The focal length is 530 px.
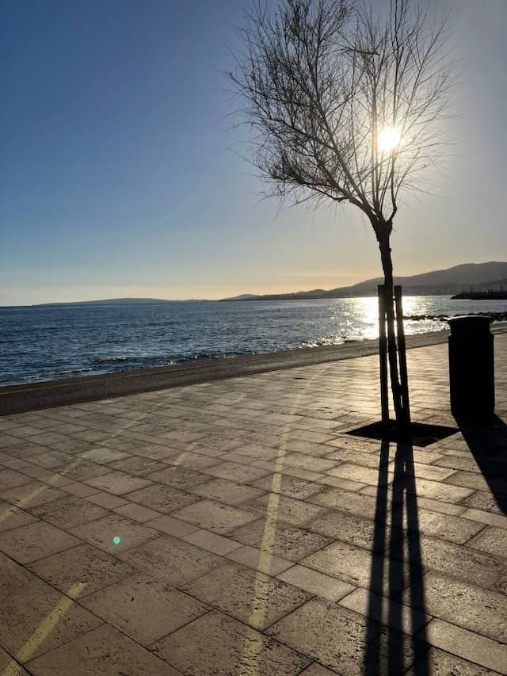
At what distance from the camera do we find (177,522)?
413 centimetres

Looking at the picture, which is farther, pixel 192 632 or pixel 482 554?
pixel 482 554

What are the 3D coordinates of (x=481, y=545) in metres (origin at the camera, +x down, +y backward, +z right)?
(1.38, -3.54, 1.51)

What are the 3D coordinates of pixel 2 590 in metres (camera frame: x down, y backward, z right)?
(1.53, -3.23, -1.52)

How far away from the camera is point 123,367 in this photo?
27.3 m

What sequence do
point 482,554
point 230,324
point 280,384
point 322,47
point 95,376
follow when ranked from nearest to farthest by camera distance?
point 482,554, point 322,47, point 280,384, point 95,376, point 230,324

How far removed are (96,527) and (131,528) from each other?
29 centimetres

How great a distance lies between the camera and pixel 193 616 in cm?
286

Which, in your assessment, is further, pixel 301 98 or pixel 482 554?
pixel 301 98

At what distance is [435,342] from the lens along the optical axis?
19172 mm

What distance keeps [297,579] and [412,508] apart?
57.0 inches

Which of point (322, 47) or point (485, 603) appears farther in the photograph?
point (322, 47)

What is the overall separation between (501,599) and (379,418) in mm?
4527

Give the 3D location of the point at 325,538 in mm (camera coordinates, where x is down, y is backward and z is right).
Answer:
(1402, -3729, 501)

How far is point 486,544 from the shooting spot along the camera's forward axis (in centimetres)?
356

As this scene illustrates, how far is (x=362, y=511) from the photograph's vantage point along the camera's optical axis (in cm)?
420

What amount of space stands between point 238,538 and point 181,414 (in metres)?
4.53

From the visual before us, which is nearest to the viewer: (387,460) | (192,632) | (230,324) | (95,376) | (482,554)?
(192,632)

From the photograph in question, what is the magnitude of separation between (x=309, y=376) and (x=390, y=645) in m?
9.17

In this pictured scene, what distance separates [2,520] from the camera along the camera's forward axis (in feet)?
14.2

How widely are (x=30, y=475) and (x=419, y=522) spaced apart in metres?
3.83

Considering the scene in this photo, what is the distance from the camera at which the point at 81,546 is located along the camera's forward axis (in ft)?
12.4

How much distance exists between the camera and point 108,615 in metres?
2.91
